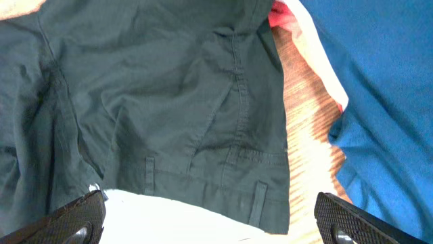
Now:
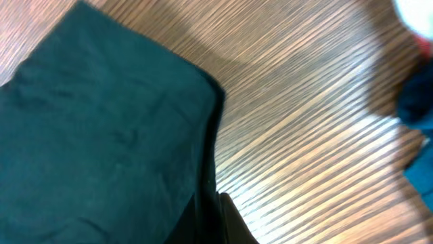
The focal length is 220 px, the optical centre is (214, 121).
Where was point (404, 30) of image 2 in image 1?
[330, 97]
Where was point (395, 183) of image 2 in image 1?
[332, 184]
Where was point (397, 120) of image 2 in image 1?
[330, 144]
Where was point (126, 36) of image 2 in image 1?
[185, 82]
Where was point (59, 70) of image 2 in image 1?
[141, 94]
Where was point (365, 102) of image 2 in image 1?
[312, 132]
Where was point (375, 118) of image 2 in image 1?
[318, 142]
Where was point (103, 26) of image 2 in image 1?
[173, 75]
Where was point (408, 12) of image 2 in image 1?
[329, 89]
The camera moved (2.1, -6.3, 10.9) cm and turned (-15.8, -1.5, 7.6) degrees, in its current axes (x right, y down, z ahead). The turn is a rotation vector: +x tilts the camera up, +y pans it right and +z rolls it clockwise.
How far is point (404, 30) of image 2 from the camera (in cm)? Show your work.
Match in image 1: (330, 97)
Lens distortion: small
Without the rotation = (330, 97) rotated by (15.8, 1.5, -7.6) degrees = (339, 14)
Shift in x = 339 - 404 = -65 px
Pixels from centre = 339 - 214 = 125 px
Depth = (focal length × move right - pixels from centre × move ahead) / shift = (220 × 2.1 - 125 × 10.9) / (-65) = (462 - 1362.5) / (-65) = -900.5 / (-65) = 13.9 cm
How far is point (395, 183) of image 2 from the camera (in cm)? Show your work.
Match in image 1: (332, 184)
Lens distortion: small
Without the rotation = (332, 184) rotated by (15.8, 1.5, -7.6) degrees = (339, 106)
Shift in y = 106 - 183 = -77 px
Pixels from centre = 106 - 121 = -15 px
Depth = (focal length × move down - pixels from centre × move ahead) / shift = (220 × (-6.3) - (-15) × 10.9) / (-77) = (-1386 - (-163.5)) / (-77) = -1222.5 / (-77) = 15.9 cm
